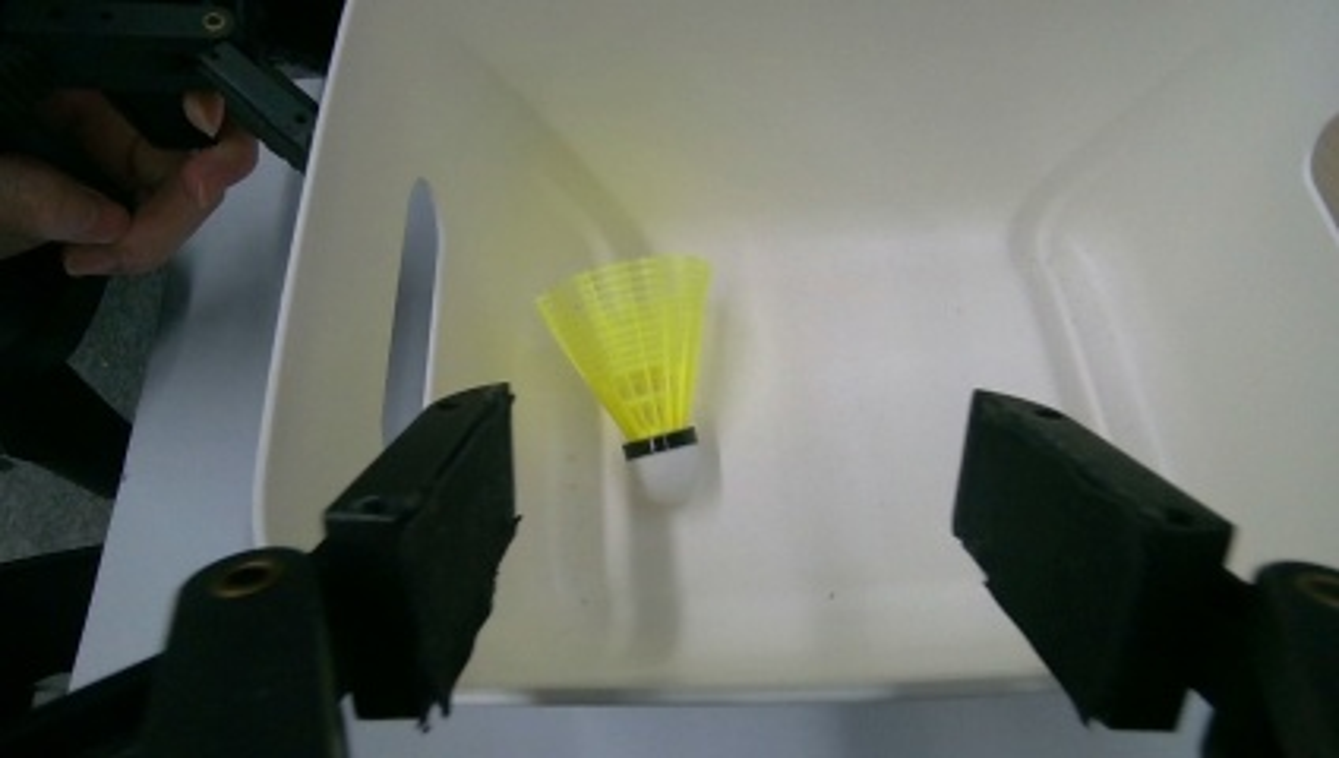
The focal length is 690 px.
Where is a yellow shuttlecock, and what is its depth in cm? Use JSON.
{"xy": [620, 314], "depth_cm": 24.3}
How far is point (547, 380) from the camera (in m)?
0.250
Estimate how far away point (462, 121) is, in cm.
19.9
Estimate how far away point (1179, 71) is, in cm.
21.9
